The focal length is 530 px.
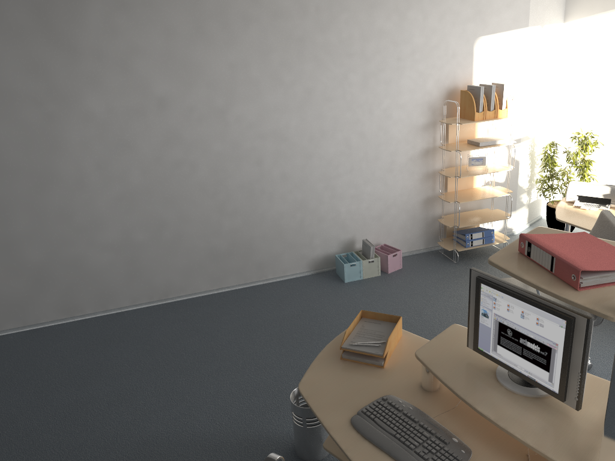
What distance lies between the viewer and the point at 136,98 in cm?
433

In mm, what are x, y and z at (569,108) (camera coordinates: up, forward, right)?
(1342, 5848, 2872)

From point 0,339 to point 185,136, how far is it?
234 cm

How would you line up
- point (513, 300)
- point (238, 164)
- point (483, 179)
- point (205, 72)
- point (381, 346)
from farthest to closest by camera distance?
point (483, 179) > point (238, 164) > point (205, 72) > point (381, 346) > point (513, 300)

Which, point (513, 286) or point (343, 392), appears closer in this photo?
point (513, 286)

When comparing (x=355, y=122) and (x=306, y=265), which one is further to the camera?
(x=306, y=265)

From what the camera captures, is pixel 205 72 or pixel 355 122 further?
pixel 355 122

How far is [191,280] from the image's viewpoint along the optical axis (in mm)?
4972

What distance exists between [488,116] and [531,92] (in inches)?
35.6

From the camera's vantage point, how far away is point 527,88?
212 inches

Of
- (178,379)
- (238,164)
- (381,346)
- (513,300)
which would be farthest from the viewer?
(238,164)

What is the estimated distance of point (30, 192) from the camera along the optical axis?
433 cm

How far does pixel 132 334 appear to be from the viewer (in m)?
4.45

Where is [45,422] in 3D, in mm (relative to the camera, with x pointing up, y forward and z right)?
(-1256, 3475, -1707)

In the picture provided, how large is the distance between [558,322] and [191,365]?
9.22 ft

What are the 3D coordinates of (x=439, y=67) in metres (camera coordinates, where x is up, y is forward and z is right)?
(1.53, 5.00, 1.24)

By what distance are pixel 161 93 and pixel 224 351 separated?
215 centimetres

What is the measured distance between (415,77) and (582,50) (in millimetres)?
2031

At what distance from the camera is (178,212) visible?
4.73 meters

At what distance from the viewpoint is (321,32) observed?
15.0 feet

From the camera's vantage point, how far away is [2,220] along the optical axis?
433 centimetres

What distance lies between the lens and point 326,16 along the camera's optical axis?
456cm

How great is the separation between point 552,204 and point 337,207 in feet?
7.60
